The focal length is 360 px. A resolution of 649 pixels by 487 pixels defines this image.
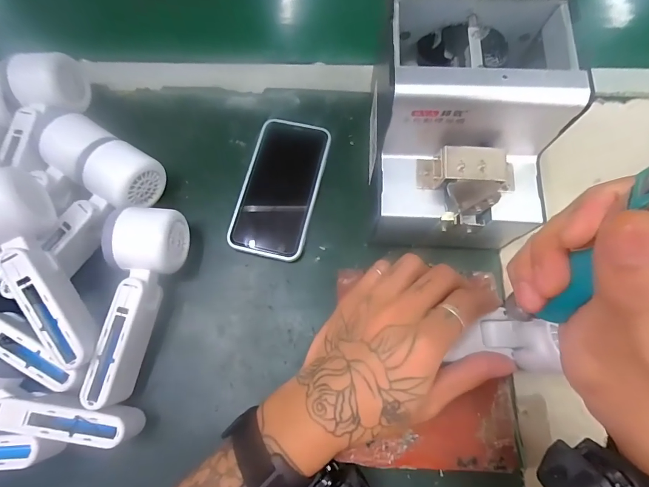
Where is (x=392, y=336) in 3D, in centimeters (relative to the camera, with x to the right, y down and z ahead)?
(4.3, 5.8, 22.3)

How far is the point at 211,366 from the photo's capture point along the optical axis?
1.045 feet

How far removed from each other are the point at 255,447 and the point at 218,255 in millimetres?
177

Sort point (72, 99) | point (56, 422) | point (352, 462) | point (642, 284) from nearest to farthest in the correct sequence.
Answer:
1. point (642, 284)
2. point (352, 462)
3. point (56, 422)
4. point (72, 99)

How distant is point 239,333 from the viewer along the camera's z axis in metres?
0.328

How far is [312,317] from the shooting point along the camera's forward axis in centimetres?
33.2

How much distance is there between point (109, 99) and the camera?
0.387m

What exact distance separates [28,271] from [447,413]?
332 millimetres

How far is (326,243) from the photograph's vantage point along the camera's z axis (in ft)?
1.147

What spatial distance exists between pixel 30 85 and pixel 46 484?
35.9 centimetres

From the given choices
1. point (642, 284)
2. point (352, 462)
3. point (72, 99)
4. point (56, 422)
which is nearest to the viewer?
point (642, 284)

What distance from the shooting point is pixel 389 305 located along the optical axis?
9.32 inches

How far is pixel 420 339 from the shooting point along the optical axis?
0.216 metres

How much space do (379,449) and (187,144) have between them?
0.336 m

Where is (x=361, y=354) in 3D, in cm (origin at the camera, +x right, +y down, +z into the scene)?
(2.3, 7.1, 22.8)

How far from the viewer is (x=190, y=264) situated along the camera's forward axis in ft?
1.133

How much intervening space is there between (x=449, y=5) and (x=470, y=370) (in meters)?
0.256

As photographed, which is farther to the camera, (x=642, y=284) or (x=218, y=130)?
(x=218, y=130)

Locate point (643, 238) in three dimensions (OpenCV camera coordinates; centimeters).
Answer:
(10.7, -0.2, 12.0)

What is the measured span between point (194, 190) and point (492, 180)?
27.9cm

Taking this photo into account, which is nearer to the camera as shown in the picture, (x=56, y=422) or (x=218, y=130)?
(x=56, y=422)

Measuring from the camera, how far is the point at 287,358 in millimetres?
320

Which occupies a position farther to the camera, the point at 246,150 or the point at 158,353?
the point at 246,150
